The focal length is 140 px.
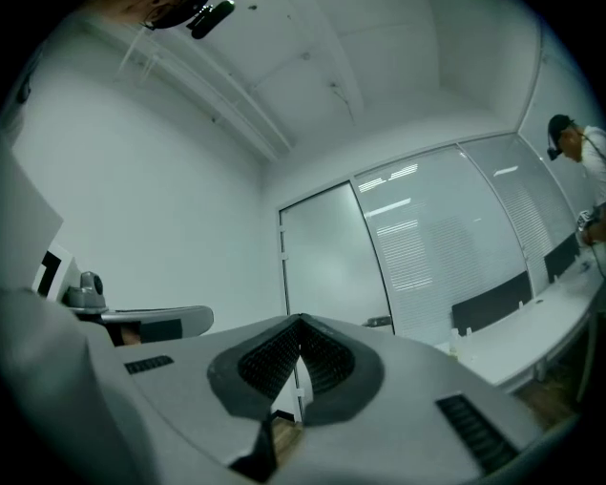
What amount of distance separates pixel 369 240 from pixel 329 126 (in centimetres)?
202.8

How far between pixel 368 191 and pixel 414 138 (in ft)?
3.134

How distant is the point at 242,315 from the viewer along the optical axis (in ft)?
4.150

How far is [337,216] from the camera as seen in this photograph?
4.766ft

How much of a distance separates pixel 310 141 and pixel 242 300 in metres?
2.444

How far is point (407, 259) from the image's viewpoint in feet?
3.348

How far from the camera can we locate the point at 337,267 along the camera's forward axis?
130.0cm

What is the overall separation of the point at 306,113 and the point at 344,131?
674 millimetres

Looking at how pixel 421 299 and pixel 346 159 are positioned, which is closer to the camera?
pixel 421 299

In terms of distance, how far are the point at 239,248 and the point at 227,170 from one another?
3.375 feet

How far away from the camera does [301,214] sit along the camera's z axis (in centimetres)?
170.0

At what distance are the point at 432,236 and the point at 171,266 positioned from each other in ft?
6.756

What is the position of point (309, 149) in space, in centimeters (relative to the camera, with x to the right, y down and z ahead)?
(10.6, -143.9, 200.4)

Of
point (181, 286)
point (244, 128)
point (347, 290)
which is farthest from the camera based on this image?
point (244, 128)

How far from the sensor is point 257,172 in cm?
218.9

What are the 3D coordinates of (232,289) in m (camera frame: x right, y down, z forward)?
(-0.678, 0.455, 1.267)

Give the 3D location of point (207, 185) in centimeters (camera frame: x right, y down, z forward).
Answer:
(-100.2, -60.0, 129.7)

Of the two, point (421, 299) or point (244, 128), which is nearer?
point (421, 299)

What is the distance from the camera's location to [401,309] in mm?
935

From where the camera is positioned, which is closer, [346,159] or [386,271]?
[386,271]

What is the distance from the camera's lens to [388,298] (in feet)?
3.293

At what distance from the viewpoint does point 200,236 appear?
3.689 feet

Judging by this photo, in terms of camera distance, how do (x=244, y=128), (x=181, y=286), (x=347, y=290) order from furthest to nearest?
(x=244, y=128) → (x=347, y=290) → (x=181, y=286)
